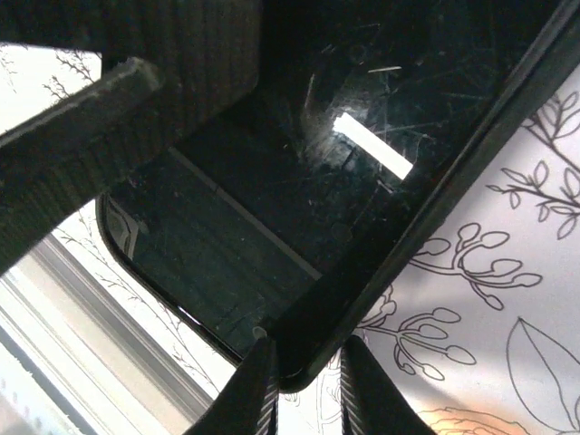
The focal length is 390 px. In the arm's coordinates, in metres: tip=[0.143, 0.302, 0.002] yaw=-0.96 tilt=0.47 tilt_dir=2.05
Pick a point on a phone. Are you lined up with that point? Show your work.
Phone: pixel (266, 227)
Spot straight below the gripper: (314, 359)
Offset right in the image ≈ -0.011 m
Offset up in the image ≈ 0.033 m
Image right, in the arm's axes = (cos(yaw), sin(yaw)) = (cos(-0.96), sin(-0.96)) = (0.574, -0.819)
Image up, in the arm's axes = (-sin(yaw), cos(yaw)) = (0.819, 0.574)
Move = offset right · image right + offset up · image up = -0.011 · (0.574, -0.819) + 0.033 · (0.819, 0.574) = (0.021, 0.028) m
Target = tip + move = (0.143, 0.302) + (0.021, 0.028) = (0.164, 0.330) m
Distance to move = √(0.021² + 0.028²) = 0.035 m
Lined up (within 0.02 m)? 0.035 ≥ 0.02, so no
